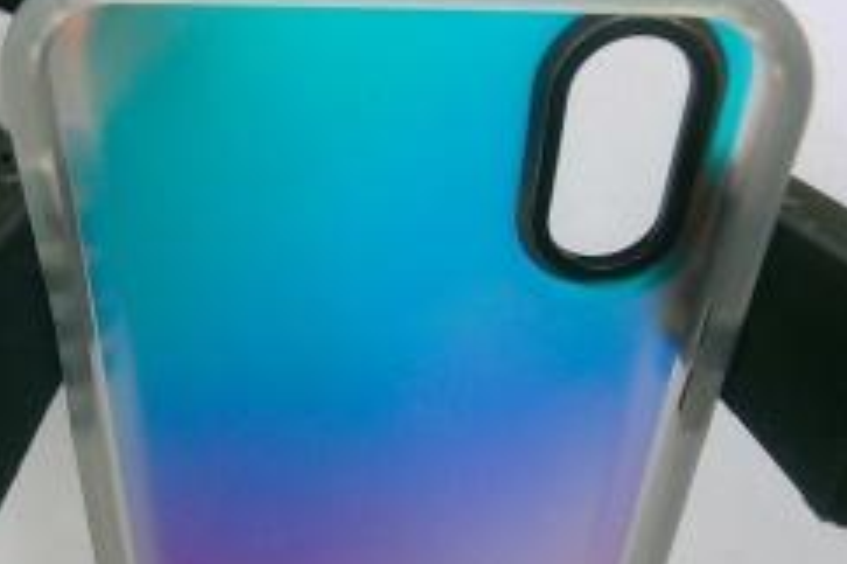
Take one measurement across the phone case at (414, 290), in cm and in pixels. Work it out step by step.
Actual size ≈ 7.4 cm
Endpoints: (50, 290), (750, 290)
Apparent size = 750 - 50 = 700 px
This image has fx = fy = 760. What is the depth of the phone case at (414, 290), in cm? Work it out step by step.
Depth = focal length × actual size / apparent size = 760 × 7.4 / 700 = 8.0 cm
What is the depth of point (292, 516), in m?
0.092
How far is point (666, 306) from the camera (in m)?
0.080
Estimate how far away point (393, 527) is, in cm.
9.1
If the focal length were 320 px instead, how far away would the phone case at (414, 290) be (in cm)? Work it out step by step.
Depth = focal length × actual size / apparent size = 320 × 7.4 / 700 = 3.4 cm
